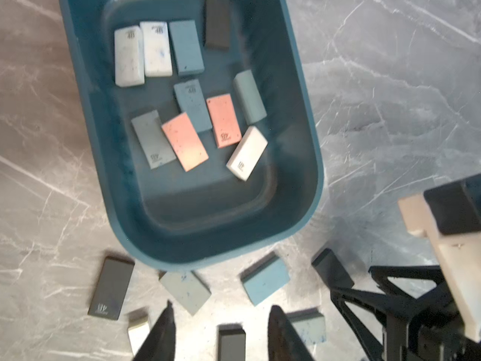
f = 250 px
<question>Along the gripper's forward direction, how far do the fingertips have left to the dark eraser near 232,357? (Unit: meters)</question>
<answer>The fingertips would draw level with the dark eraser near 232,357 after a forward move of 0.075 meters.</answer>
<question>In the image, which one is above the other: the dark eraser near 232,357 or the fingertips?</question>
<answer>The fingertips appear above the dark eraser near 232,357 in the image.</answer>
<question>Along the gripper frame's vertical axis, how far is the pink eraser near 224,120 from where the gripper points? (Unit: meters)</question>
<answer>The up/down offset of the pink eraser near 224,120 from the tool axis, in gripper coordinates, is 0.024 meters up.</answer>
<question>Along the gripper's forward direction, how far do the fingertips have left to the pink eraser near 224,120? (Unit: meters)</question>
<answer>The fingertips would draw level with the pink eraser near 224,120 after a forward move of 0.177 meters.</answer>
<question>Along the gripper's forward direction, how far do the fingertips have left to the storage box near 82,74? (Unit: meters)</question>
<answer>The fingertips would draw level with the storage box near 82,74 after a forward move of 0.113 meters.</answer>
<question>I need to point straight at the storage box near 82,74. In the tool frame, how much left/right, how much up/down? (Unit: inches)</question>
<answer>To line the gripper up with the storage box near 82,74 in its own frame, it should move 3.6 inches left and 2.8 inches up.</answer>
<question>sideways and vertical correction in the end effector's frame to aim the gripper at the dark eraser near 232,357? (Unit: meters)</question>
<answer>The sideways and vertical offset from the gripper's axis to the dark eraser near 232,357 is 0.008 meters right and 0.157 meters down.</answer>
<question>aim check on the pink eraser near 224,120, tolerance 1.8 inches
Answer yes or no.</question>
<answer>Yes.</answer>
